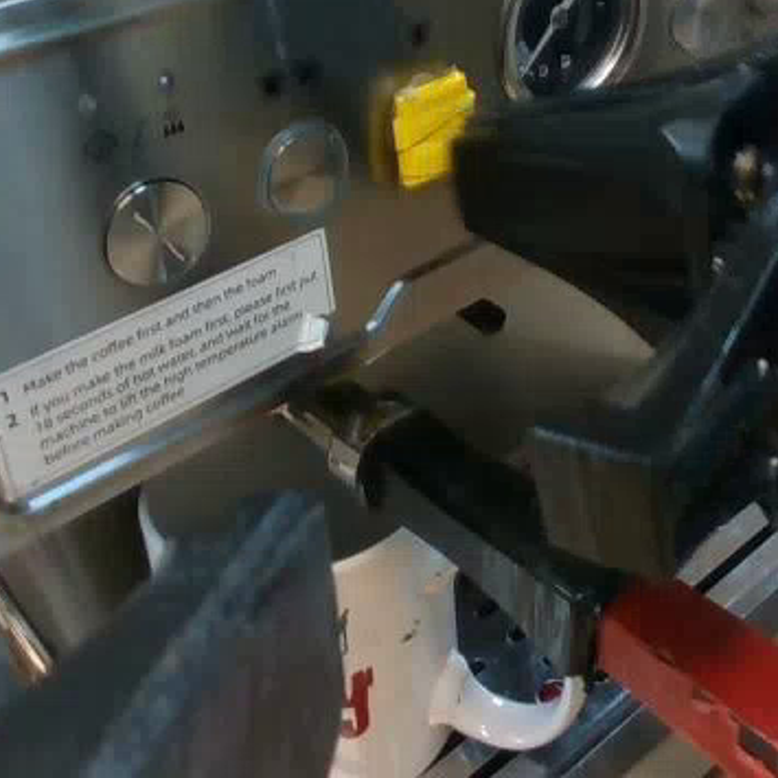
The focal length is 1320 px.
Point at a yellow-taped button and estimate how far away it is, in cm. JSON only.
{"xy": [430, 108], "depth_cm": 26.0}
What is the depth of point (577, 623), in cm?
26.1
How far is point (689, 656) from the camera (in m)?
0.25
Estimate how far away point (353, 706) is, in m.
0.36
